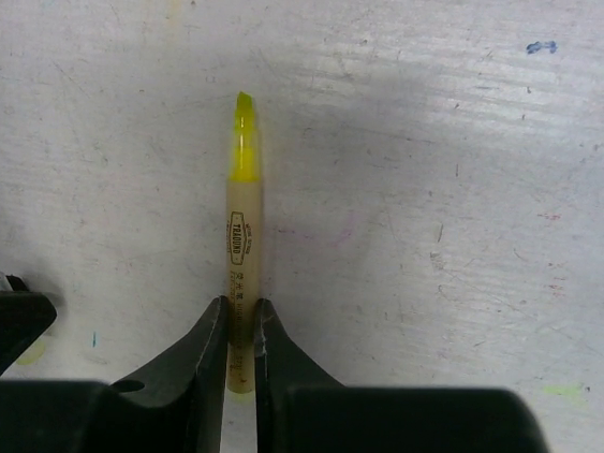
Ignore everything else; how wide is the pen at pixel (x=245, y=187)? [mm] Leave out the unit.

11

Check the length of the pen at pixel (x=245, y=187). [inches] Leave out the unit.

4.0

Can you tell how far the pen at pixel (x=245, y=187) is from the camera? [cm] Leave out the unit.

13.0

